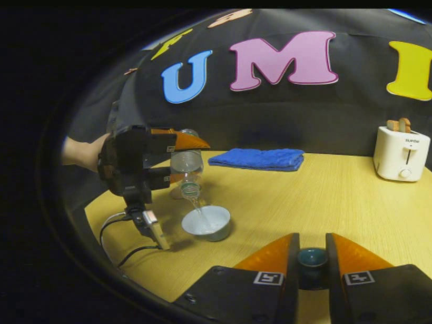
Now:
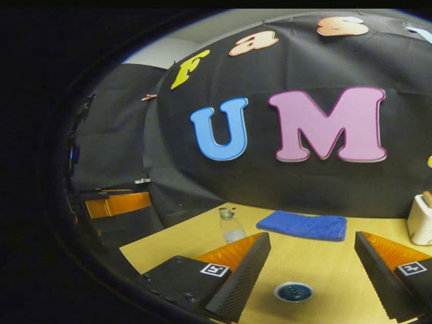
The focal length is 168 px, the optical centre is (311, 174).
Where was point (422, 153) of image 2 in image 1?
[379, 81]
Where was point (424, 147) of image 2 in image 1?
[381, 76]
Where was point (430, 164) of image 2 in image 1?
[389, 90]
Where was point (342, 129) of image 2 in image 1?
[292, 59]
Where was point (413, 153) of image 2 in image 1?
[369, 81]
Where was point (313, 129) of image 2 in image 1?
[265, 61]
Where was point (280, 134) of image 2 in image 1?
[235, 70]
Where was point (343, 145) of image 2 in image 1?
[293, 71]
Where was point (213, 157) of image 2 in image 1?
[175, 101]
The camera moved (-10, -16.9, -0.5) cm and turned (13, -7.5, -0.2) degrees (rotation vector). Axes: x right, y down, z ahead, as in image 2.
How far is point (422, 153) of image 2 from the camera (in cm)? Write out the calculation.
Match in image 1: (379, 81)
Lens distortion: too large to triangulate
Depth by eye: about 47.4 cm
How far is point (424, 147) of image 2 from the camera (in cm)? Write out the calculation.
Match in image 1: (381, 76)
Lens distortion: too large to triangulate
Depth by eye: about 46.3 cm
